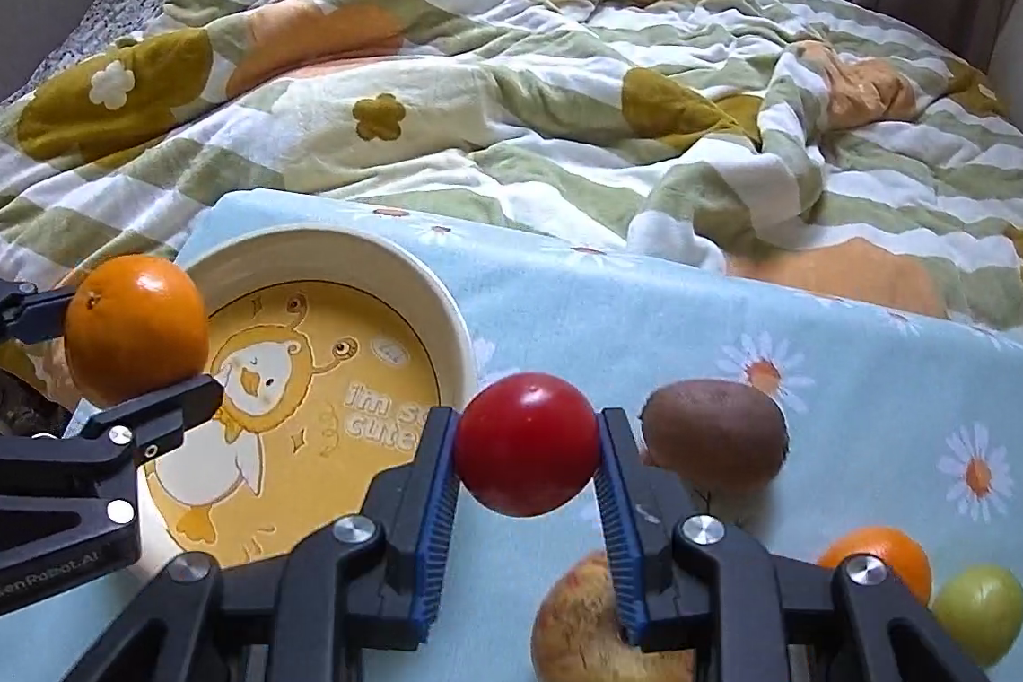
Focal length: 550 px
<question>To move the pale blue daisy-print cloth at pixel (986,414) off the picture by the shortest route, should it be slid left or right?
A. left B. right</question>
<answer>B</answer>
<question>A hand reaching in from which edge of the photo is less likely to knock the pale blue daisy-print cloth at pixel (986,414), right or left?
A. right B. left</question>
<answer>B</answer>
